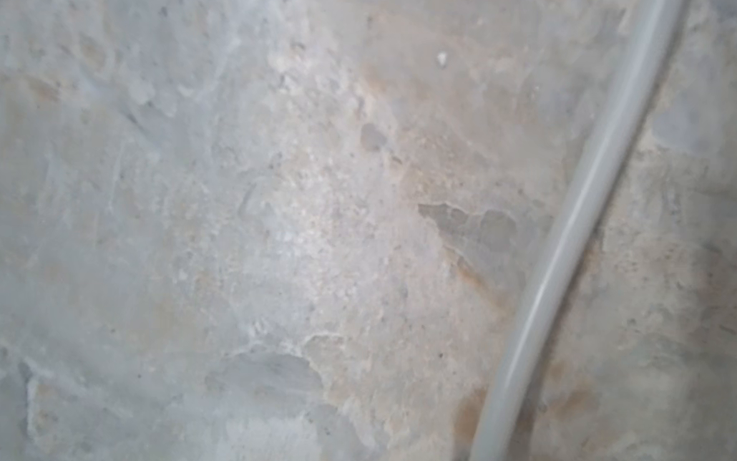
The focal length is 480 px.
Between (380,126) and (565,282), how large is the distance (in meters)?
0.046

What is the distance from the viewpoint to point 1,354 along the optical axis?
133 millimetres

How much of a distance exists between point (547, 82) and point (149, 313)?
0.318ft

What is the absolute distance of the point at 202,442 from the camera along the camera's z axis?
124mm

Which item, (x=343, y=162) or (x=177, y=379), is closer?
(x=343, y=162)

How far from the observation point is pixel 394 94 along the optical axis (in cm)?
9.3

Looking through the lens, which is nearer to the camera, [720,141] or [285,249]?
[720,141]

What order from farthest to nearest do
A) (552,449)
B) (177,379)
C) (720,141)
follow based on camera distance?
1. (177,379)
2. (552,449)
3. (720,141)

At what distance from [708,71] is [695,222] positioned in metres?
0.026

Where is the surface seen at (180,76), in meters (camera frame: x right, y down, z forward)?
(-0.035, -0.028, 0.105)

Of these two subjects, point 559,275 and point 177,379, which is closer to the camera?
point 559,275

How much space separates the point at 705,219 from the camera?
3.16 inches

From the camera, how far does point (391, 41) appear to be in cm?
9.1

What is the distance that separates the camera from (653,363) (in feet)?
0.291

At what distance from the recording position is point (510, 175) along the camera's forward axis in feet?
0.294

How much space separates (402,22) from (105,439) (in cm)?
11.4

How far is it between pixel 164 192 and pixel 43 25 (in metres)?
0.037

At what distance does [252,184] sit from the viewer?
105mm

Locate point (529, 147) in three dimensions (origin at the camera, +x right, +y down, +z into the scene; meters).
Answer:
(0.031, -0.015, 0.087)

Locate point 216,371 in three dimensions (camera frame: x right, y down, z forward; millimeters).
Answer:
(-32, 30, 119)

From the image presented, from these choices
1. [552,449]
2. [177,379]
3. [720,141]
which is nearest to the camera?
[720,141]

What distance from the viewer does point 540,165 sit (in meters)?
0.087

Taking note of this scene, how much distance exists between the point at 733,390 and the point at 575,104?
0.210 feet
